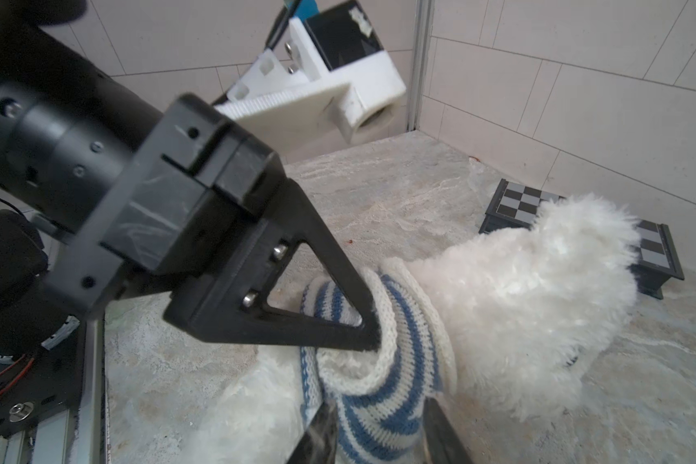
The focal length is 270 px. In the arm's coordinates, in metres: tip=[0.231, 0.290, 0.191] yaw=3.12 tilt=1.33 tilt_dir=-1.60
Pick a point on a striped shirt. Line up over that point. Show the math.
Striped shirt: pixel (390, 376)
Where the gripper would land: (368, 459)
Error right in the picture: about 0.010 m
Error up in the picture: about 0.023 m
Picture right, in the arm's axes = (cos(yaw), sin(yaw)) = (cos(3.12), sin(3.12)) = (-1.000, 0.022)
Picture up, in the arm's axes = (-sin(yaw), cos(yaw)) = (-0.022, -1.000)
Move = error right * picture right + error up * picture up = 0.010 * (-1.000, 0.022) + 0.023 * (-0.022, -1.000) = (-0.011, -0.023) m
Target = tip + move = (0.231, 0.290) + (-0.011, -0.023) = (0.220, 0.267) m
Length of the move = sqrt((-0.011)^2 + (-0.023)^2) = 0.025 m
Lined up before moving (within 0.02 m)? 0.025 >= 0.02, so no
